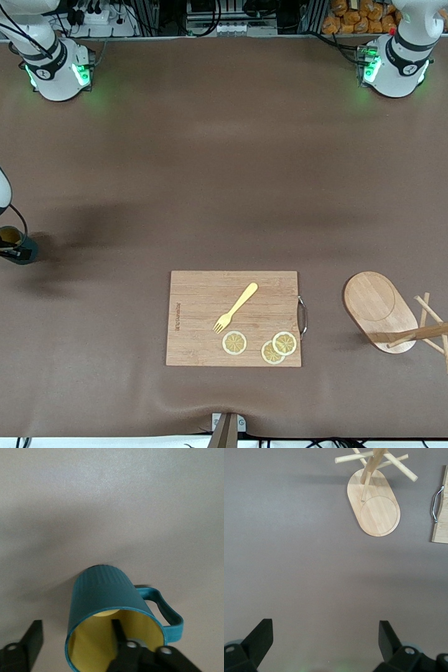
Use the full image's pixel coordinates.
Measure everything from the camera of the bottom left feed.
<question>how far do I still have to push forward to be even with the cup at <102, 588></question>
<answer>0.2 inches</answer>
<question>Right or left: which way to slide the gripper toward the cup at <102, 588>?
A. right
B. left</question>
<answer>A</answer>
